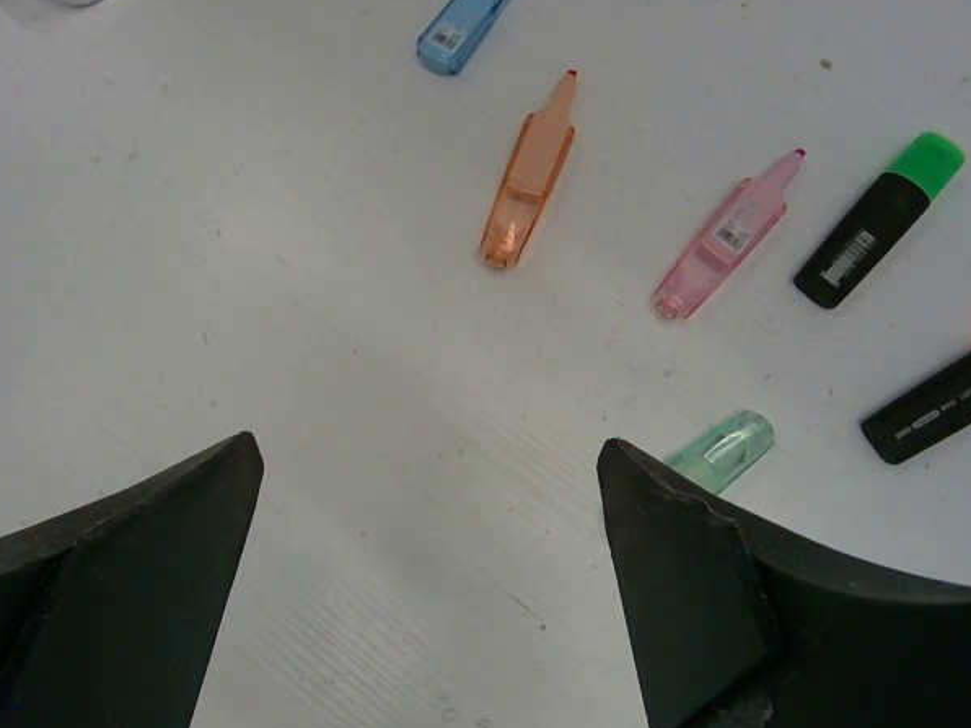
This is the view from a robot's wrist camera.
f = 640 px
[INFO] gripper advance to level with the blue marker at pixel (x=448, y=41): 27 centimeters
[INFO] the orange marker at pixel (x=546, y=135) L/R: right
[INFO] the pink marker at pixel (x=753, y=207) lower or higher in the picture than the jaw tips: higher
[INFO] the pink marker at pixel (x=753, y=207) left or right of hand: right
